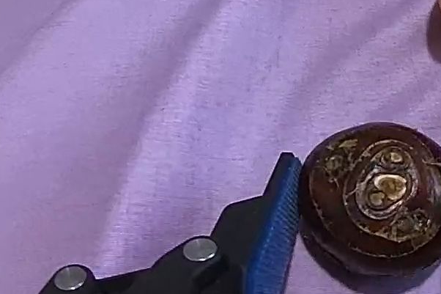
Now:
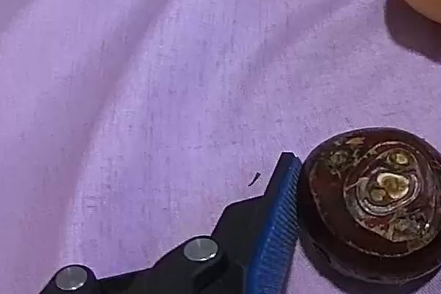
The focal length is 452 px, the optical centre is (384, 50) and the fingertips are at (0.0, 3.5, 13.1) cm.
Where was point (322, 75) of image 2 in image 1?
[365, 91]
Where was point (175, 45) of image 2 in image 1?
[223, 58]
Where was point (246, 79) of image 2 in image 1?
[291, 94]
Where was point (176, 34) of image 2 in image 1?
[225, 46]
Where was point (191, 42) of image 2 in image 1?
[239, 55]
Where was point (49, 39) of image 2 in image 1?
[88, 39]
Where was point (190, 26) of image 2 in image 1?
[237, 39]
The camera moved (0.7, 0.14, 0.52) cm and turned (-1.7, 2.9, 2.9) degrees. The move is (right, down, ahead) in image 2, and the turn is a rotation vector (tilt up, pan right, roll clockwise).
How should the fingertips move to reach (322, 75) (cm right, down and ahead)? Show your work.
Same point in image 1: (365, 91)
Lens distortion: small
With the camera's turn undone = (365, 91) rotated by (1.7, -2.9, -2.9) degrees = (344, 79)
Shift in x = 344 − 322 = 22 px
Pixels from centre = 344 − 384 = -40 px
Depth = (focal length × move right − pixels from centre × move ahead) ÷ shift = (452 × 0.7 − (-40) × 0.52) ÷ 22 = (316.4 − (-20.8)) ÷ 22 = 337.2 ÷ 22 = 15.3 cm
Right of the camera = (x − centre x) × depth ÷ focal length = (322 − 384) × 15.3 ÷ 452 = -2.1 cm
Down from the camera = (y − centre y) × depth ÷ focal length = (75 − 50) × 15.3 ÷ 452 = 0.8 cm
Offset = (right, down, depth) − fingertips = (-2.1, 0.8, 15.3) − (0.0, 3.5, 13.1) = (-2.1, -2.7, 2.2) cm
If I closed now, would that point be between the fingertips? no
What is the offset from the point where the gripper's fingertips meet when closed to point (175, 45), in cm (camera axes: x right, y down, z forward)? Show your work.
Same point in image 1: (223, 58)
Lens distortion: too large to triangulate
Depth by eye ≈ 14.9 cm
Right of the camera ≈ -7.4 cm
Down from the camera ≈ -0.2 cm
Offset = (right, down, depth) − fingertips = (-7.4, -0.2, 14.9) − (0.0, 3.5, 13.1) = (-7.4, -3.7, 1.8) cm
If I closed now, would that point be between the fingertips? no
